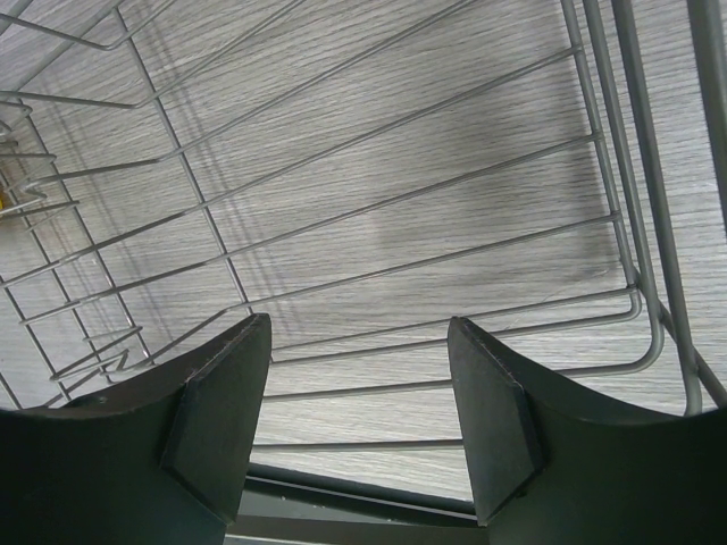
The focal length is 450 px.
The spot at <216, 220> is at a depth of 10.7 inches.
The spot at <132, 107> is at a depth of 10.3 inches.
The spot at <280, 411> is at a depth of 12.3 inches.
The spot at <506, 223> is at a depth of 8.0 inches.
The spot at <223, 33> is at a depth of 8.8 inches.
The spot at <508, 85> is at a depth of 7.1 inches.
